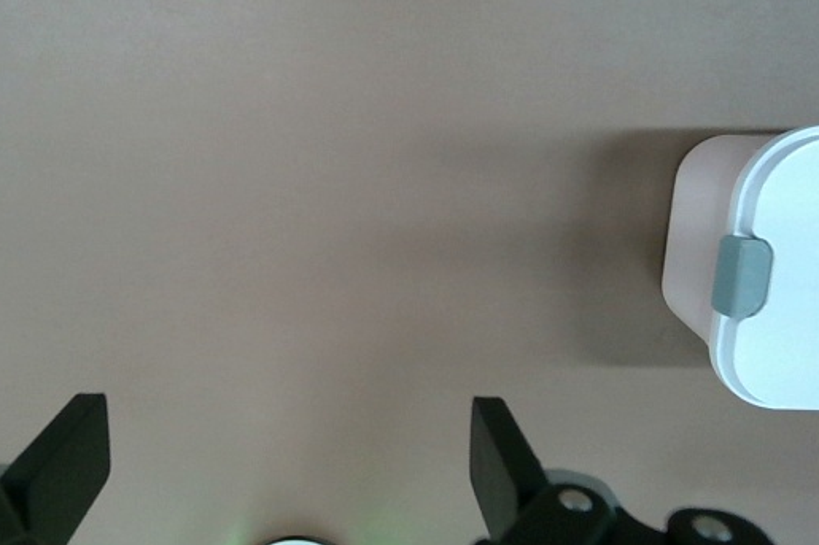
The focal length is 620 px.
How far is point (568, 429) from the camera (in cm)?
68.1
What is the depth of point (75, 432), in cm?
13.2
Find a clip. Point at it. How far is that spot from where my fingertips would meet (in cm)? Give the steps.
Where the fingertips would meet: at (289, 430), depth ~ 16.4 cm
Clip: at (746, 282), depth ~ 47.6 cm
Forward = object depth - fingertip depth = 47.6 - 16.4 = 31.2 cm
Right of the fingertips ~ 33.7 cm
Down from the fingertips ~ 0.4 cm
Total distance = sqrt(forward**2 + right**2 + down**2) = sqrt(31.2**2 + 33.7**2 + 0.4**2) = 45.9 cm
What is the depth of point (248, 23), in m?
0.591
